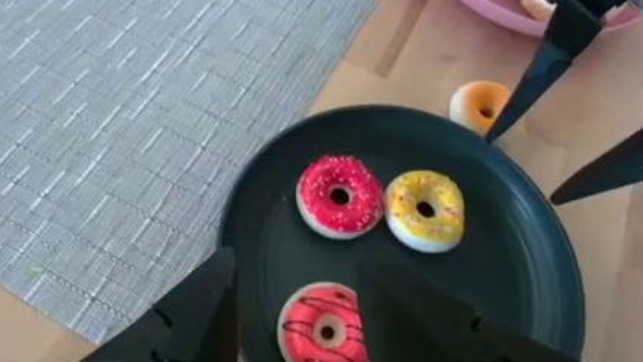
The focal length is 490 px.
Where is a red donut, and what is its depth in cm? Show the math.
Pixel: (338, 187)
Edges: (296, 197), (382, 197)
Span in the image = 382 - 296 = 86 px
Real span ~ 5.2 cm
Distance from the camera = focal length * real span / span in the image = 490 * 5.2 / 86 = 29.6 cm
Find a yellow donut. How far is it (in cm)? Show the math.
Pixel: (425, 198)
Edges: (425, 171), (425, 252)
Span in the image = 252 - 171 = 81 px
Real span ~ 5.1 cm
Distance from the camera = focal length * real span / span in the image = 490 * 5.1 / 81 = 30.9 cm
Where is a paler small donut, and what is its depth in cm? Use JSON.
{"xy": [319, 322], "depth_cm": 25.8}
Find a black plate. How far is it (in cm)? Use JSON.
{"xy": [512, 267], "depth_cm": 29.3}
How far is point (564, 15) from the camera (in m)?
0.205
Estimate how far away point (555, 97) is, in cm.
37.1
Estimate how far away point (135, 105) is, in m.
0.329
